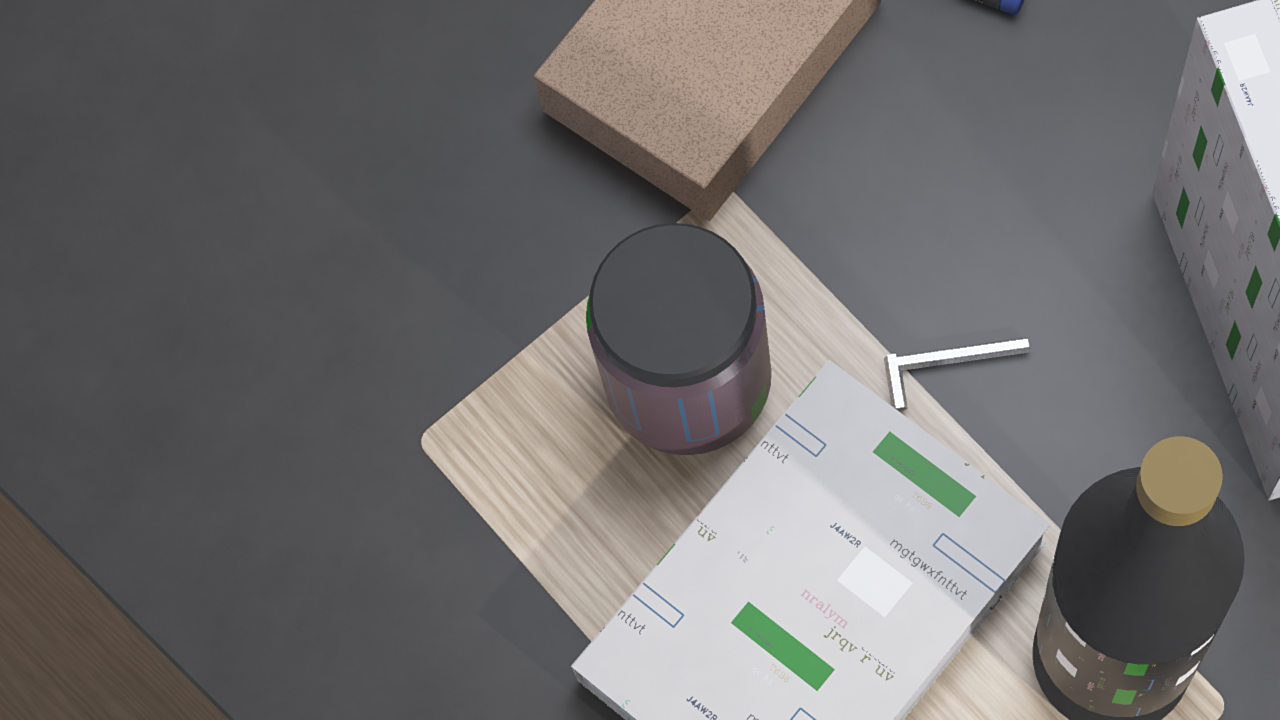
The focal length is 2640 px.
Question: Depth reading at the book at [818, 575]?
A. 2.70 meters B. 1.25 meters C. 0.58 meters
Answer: B. 1.25 meters

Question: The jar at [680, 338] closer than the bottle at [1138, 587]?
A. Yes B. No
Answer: B. No

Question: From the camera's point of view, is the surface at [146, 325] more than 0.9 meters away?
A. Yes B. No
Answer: A. Yes

